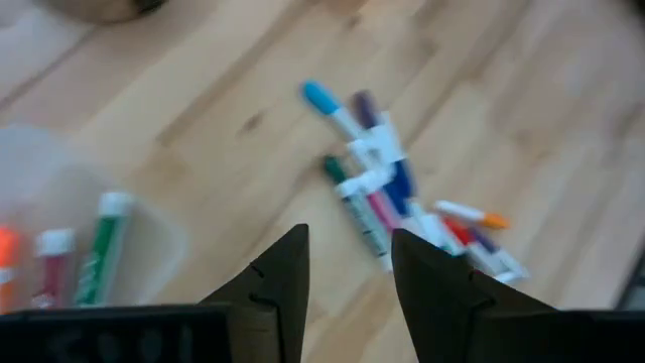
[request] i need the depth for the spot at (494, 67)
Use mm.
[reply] 362 millimeters
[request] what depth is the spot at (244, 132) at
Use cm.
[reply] 27.9 centimeters
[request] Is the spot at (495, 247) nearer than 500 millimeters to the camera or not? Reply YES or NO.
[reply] YES
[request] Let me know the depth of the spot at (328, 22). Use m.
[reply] 0.308 meters
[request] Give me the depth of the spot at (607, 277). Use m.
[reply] 0.375 meters
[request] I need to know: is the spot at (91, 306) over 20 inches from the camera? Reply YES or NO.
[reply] NO
